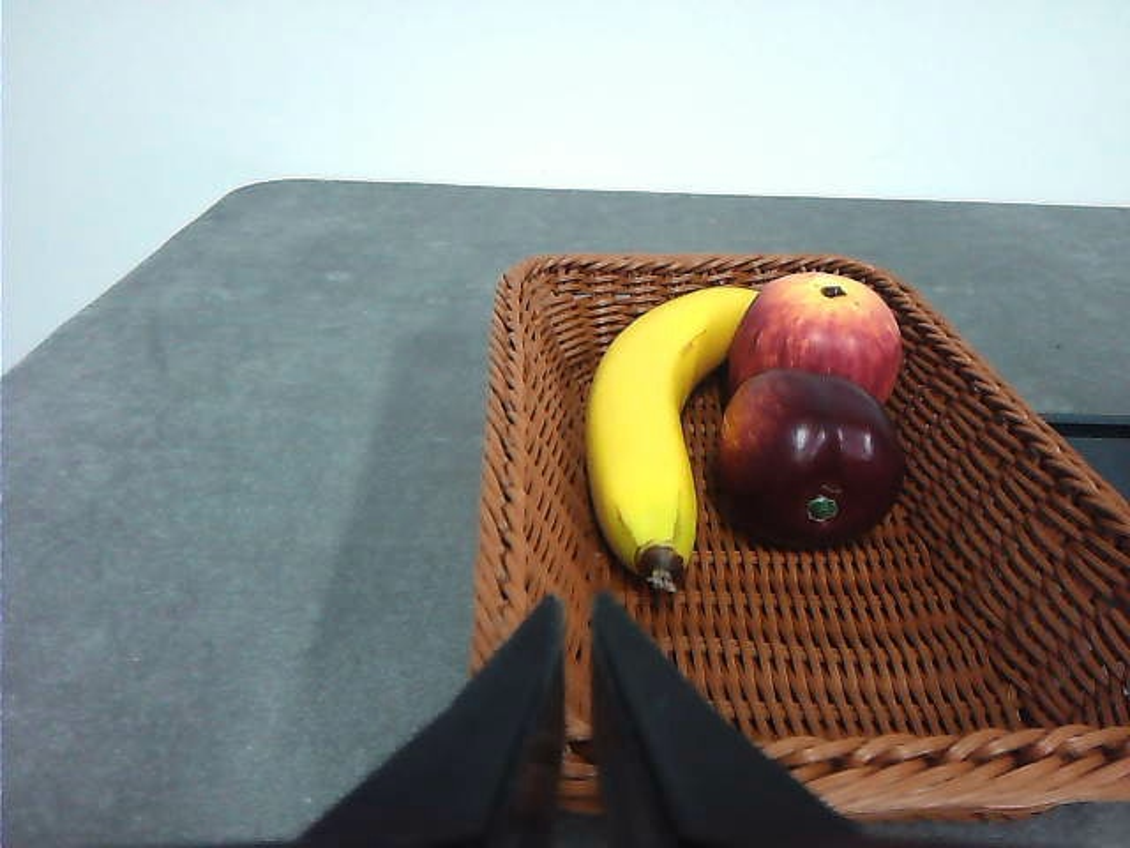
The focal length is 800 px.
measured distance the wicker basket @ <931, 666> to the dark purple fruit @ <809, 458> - 7.5 cm
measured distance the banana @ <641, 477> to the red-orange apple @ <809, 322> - 10.3 cm
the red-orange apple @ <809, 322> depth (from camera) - 31.9 cm
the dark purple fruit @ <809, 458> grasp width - 6.2 cm
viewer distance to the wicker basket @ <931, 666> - 25.4 cm
